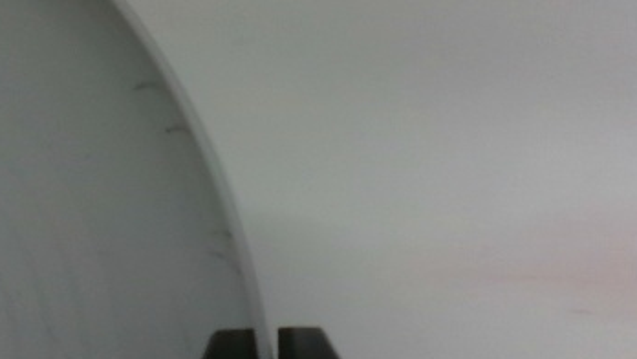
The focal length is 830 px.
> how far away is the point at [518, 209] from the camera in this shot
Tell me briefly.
I'd say 29.4 cm.
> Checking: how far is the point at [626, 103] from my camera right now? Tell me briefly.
Estimated at 29.3 cm.
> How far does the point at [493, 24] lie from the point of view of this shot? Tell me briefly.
30.8 cm or so.
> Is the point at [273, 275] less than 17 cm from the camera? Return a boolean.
False
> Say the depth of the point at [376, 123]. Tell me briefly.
Its depth is about 31.0 cm.
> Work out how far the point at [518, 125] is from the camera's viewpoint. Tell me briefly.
Roughly 29.9 cm.
